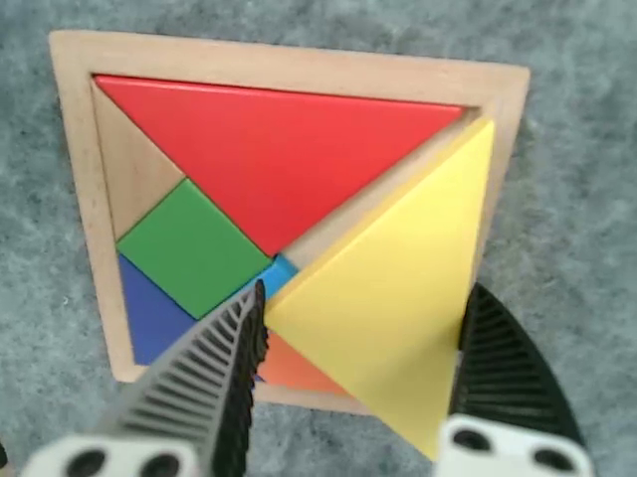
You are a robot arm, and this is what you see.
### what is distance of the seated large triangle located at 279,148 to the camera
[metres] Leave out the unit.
0.123

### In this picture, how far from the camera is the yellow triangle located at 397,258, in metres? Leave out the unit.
0.102

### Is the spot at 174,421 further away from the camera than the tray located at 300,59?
no

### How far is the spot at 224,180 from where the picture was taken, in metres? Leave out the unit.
0.128

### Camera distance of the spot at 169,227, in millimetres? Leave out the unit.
137

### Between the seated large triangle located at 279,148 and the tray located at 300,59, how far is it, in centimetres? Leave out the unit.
2.3

